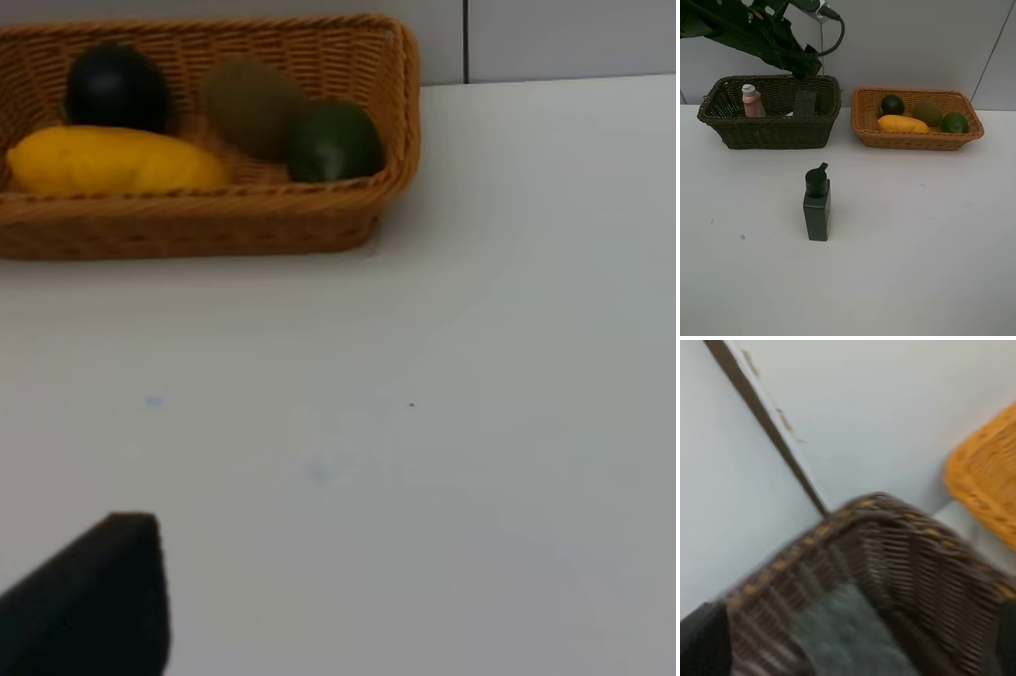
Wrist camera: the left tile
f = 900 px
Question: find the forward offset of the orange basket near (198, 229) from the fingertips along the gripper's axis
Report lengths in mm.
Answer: About 369 millimetres along the axis.

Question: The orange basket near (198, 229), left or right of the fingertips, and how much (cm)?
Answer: Roughly 13.9 centimetres left for the orange basket near (198, 229).

